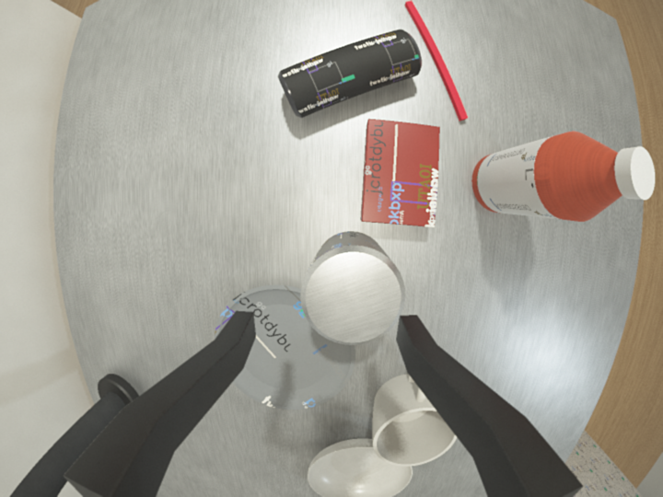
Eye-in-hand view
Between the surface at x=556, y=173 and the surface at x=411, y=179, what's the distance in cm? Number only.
13.5
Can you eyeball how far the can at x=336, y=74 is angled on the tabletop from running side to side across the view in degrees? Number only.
23
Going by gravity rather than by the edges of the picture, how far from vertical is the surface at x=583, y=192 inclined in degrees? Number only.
27
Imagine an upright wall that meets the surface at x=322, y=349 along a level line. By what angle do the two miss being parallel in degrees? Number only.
90
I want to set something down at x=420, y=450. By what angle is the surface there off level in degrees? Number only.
87
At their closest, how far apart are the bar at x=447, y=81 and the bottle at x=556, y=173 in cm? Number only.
4.5
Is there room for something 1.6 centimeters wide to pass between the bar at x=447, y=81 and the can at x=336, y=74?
yes
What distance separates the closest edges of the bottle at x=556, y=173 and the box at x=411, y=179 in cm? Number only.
4.8
